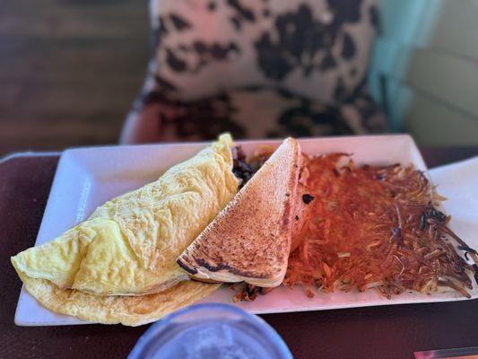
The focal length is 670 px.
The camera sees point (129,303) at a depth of 43 cm.
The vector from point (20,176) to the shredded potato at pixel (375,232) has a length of 27 cm.
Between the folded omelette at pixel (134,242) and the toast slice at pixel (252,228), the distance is 8 cm.
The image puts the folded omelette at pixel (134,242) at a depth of 44 cm.
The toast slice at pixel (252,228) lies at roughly 45 cm from the camera.
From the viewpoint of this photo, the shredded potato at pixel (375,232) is 46 cm away.
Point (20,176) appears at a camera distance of 52 cm.
